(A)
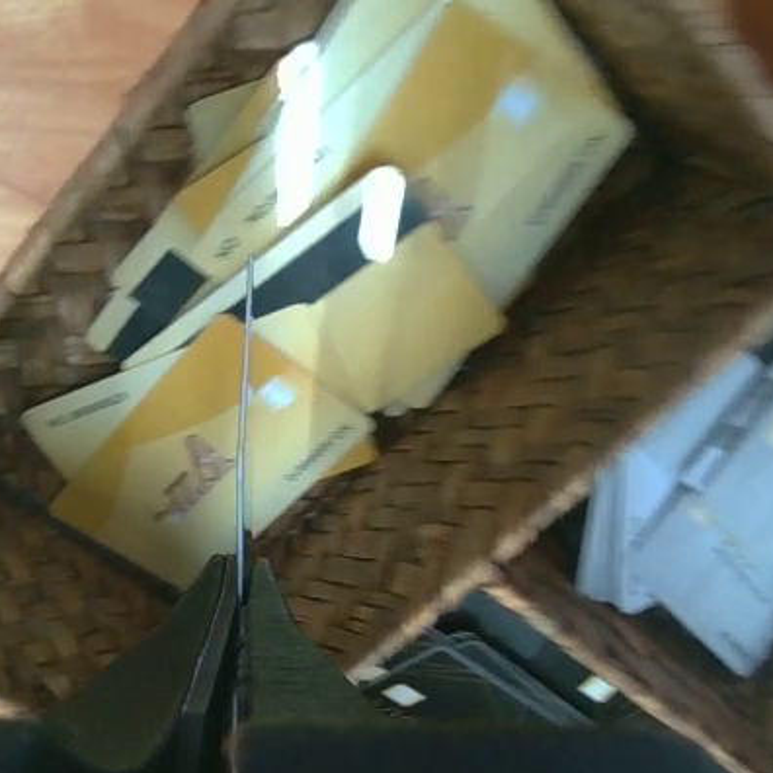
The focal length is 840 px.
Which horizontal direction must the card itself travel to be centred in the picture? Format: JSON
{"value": "right"}
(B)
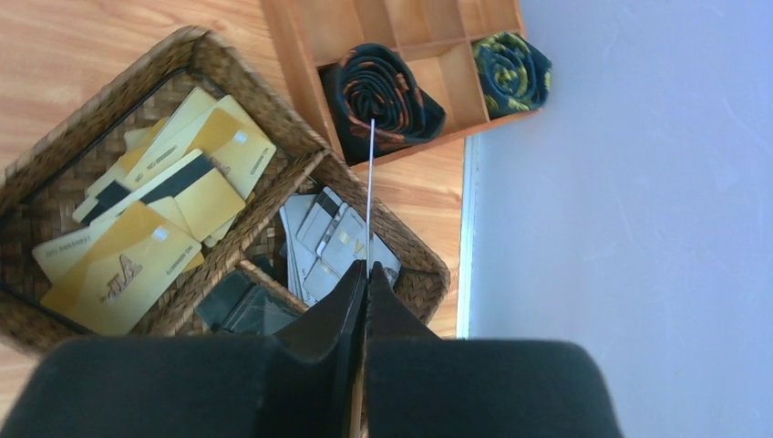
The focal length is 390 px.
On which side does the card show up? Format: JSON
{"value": "left"}
